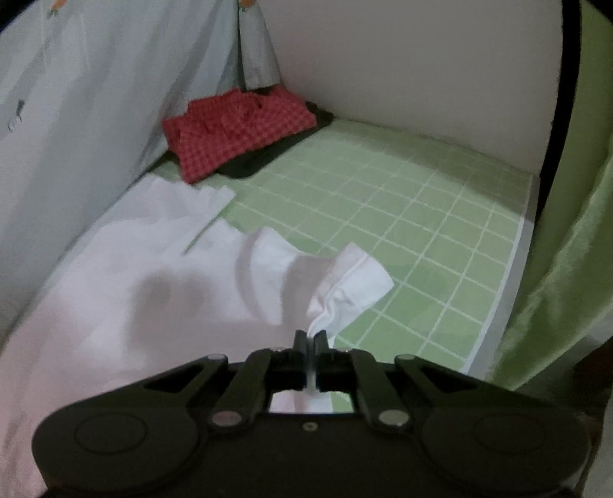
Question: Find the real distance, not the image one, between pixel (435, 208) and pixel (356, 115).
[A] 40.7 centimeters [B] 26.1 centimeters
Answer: [B]

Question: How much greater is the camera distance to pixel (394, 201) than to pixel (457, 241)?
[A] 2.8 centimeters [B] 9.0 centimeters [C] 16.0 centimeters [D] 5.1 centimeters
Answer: [D]

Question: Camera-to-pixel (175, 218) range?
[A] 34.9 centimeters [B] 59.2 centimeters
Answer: [A]

